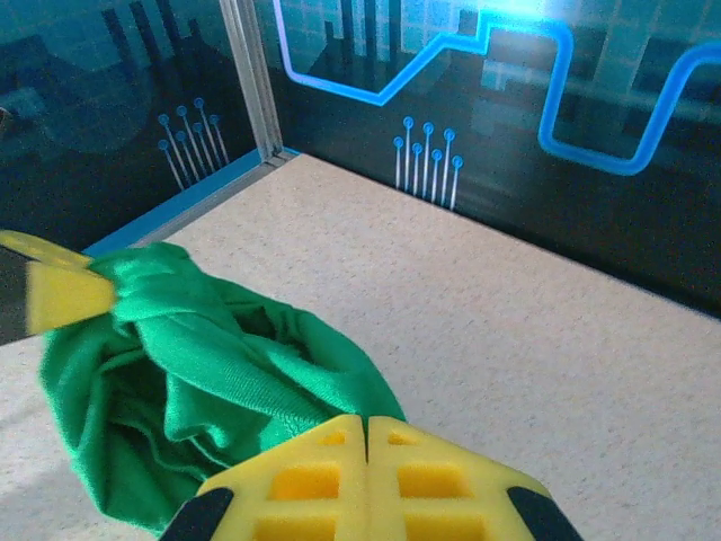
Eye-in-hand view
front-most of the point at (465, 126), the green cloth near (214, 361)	the green cloth near (214, 361)
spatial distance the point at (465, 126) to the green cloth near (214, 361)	574mm
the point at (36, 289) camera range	196mm
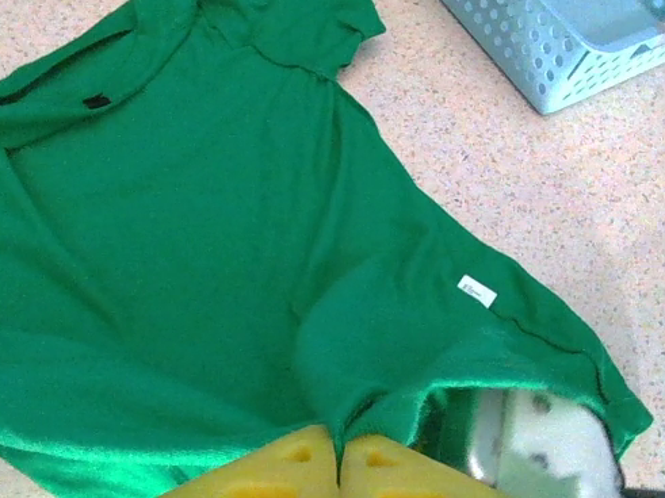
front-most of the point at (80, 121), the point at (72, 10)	the point at (80, 121)
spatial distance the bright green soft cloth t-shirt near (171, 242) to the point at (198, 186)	48mm
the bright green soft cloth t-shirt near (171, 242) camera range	357mm
